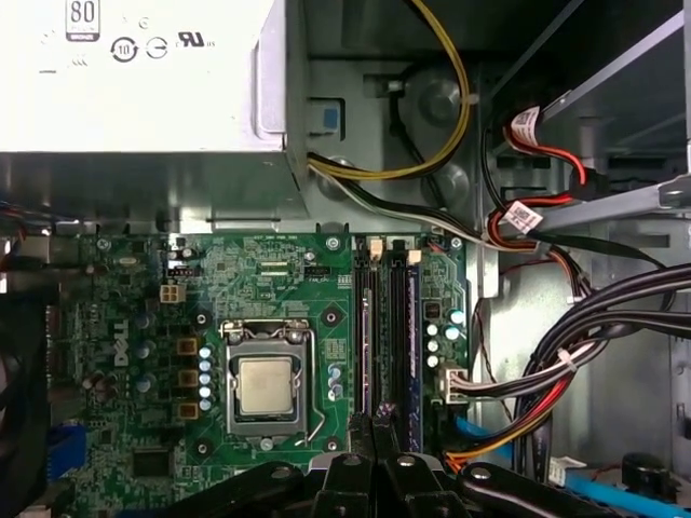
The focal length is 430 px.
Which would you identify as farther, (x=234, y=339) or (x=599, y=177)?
(x=234, y=339)

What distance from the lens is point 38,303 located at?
193 millimetres

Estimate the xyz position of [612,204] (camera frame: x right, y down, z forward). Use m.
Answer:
(0.089, -0.020, 0.140)

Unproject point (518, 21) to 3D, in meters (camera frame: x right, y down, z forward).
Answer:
(0.088, -0.123, 0.214)

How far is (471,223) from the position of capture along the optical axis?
26.3 centimetres

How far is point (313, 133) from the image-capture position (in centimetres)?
26.1

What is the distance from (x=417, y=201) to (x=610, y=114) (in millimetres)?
109

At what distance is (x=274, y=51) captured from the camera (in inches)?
4.29

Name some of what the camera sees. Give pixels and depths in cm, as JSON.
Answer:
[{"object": "motherboard", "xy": [270, 356], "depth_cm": 24.3}]

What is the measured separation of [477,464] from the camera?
10.9cm

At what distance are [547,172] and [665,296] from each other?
0.106 metres

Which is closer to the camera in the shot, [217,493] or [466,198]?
[217,493]

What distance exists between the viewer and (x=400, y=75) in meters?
0.263

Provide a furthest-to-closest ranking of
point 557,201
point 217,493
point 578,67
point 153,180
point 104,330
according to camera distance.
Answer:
point 104,330 > point 557,201 > point 578,67 > point 153,180 > point 217,493

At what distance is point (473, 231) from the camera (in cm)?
24.2

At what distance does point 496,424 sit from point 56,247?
271 millimetres

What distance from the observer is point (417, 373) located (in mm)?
238

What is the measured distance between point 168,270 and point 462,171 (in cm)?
18.6
